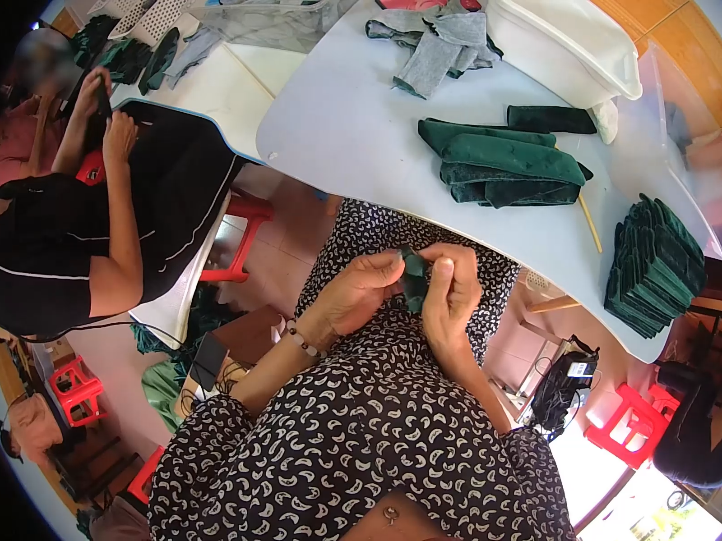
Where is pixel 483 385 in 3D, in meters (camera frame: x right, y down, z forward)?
(0.164, 0.160, 0.329)

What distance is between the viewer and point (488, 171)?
26.6 centimetres

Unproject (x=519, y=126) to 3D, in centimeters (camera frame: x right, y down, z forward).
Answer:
(19.8, -18.5, 27.7)

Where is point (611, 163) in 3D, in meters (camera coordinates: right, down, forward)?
(0.393, -0.171, 0.279)

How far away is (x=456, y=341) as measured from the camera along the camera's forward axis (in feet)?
0.99

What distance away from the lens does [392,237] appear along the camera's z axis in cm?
56.1

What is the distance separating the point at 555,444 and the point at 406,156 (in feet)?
5.24

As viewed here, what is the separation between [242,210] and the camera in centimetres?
86.8

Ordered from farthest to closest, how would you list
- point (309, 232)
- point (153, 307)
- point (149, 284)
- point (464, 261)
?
point (309, 232) > point (153, 307) > point (149, 284) > point (464, 261)

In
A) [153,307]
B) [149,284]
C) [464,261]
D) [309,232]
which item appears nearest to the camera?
[464,261]

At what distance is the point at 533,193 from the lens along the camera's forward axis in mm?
279

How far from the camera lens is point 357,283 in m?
0.29

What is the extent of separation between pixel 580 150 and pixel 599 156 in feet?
0.15

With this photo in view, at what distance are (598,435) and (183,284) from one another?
193.4cm

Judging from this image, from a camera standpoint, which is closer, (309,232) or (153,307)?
(153,307)

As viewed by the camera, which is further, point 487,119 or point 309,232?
point 309,232

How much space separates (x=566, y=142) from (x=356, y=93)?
305 mm

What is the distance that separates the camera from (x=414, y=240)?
0.59 metres

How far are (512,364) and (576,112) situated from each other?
104.3cm

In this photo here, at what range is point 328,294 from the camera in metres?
0.30

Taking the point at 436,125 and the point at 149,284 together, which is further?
the point at 149,284

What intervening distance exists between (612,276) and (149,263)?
33.30 inches

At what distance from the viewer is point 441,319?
283mm
